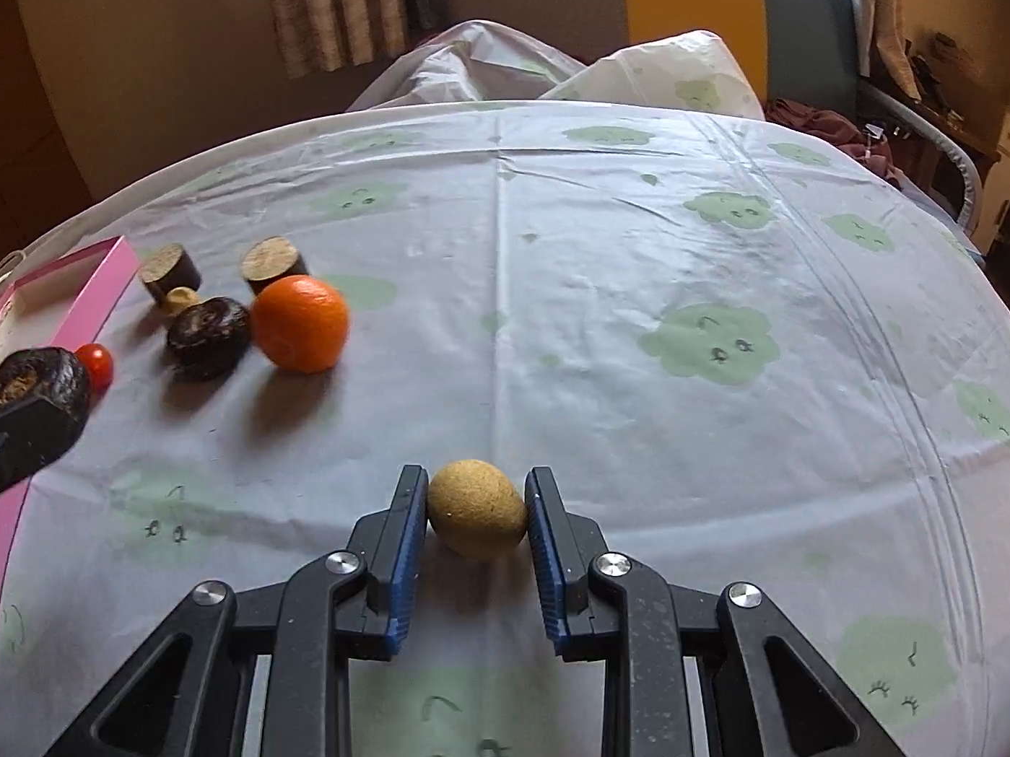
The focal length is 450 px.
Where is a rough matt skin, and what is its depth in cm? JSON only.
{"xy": [476, 508], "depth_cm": 10.9}
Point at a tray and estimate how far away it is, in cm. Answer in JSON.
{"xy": [110, 285], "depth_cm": 23.1}
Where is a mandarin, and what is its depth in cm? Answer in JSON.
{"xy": [299, 324], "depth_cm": 15.5}
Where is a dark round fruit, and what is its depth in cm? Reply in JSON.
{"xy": [208, 328], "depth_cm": 17.3}
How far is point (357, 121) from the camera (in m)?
0.37
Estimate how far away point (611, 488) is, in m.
0.13
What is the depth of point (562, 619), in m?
0.07
